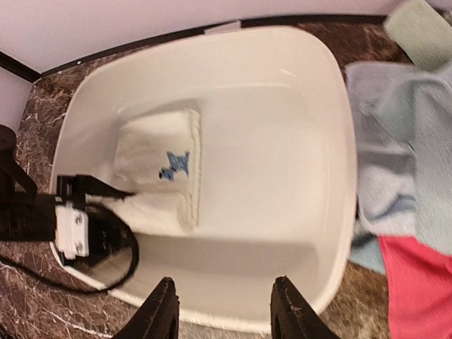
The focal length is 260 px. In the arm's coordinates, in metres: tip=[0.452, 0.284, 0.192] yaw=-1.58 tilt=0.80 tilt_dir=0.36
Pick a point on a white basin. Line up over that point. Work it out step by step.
White basin: pixel (265, 87)
Spot straight below the gripper: (284, 253)
Offset right in the picture ≈ -0.012 m
Offset up in the picture ≈ 0.191 m
Picture right, in the arm's axes = (cos(yaw), sin(yaw)) = (cos(-1.58), sin(-1.58)) = (-0.009, -1.000)
Picture up, in the arm's axes = (-sin(yaw), cos(yaw)) = (1.000, -0.009)
Move = offset right × picture right + offset up × picture up = -0.012 × (-0.009, -1.000) + 0.191 × (1.000, -0.009) = (0.191, 0.010) m
Target = tip + move = (0.452, 0.284) + (0.191, 0.010) = (0.643, 0.294) m
Length of the move = √(0.191² + 0.010²) = 0.191 m
Lined up before the move (within 0.02 m)? 0.191 ≥ 0.02, so no
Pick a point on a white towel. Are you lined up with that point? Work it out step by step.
White towel: pixel (158, 155)
Spot straight below the gripper: (284, 253)
Offset right in the picture ≈ -0.154 m
Offset up in the picture ≈ 0.120 m
Picture right, in the arm's axes = (cos(yaw), sin(yaw)) = (cos(-1.58), sin(-1.58)) = (-0.009, -1.000)
Picture up, in the arm's axes = (-sin(yaw), cos(yaw)) = (1.000, -0.009)
Move = offset right × picture right + offset up × picture up = -0.154 × (-0.009, -1.000) + 0.120 × (1.000, -0.009) = (0.121, 0.153) m
Target = tip + move = (0.452, 0.284) + (0.121, 0.153) = (0.573, 0.437) m
Length of the move = √(0.121² + 0.153²) = 0.195 m
Lined up (within 0.02 m)? 0.195 ≥ 0.02, so no
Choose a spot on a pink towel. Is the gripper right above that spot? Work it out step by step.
Pink towel: pixel (425, 278)
Spot straight below the gripper: (284, 253)
Offset right in the picture ≈ 0.146 m
Offset up in the picture ≈ -0.038 m
Picture right, in the arm's axes = (cos(yaw), sin(yaw)) = (cos(-1.58), sin(-1.58)) = (-0.009, -1.000)
Picture up, in the arm's axes = (-sin(yaw), cos(yaw)) = (1.000, -0.009)
Move = offset right × picture right + offset up × picture up = 0.146 × (-0.009, -1.000) + (-0.038) × (1.000, -0.009) = (-0.039, -0.146) m
Target = tip + move = (0.452, 0.284) + (-0.039, -0.146) = (0.413, 0.138) m
Length of the move = √((-0.039)² + (-0.146)²) = 0.151 m
Lined up (within 0.02 m)? 0.151 ≥ 0.02, so no
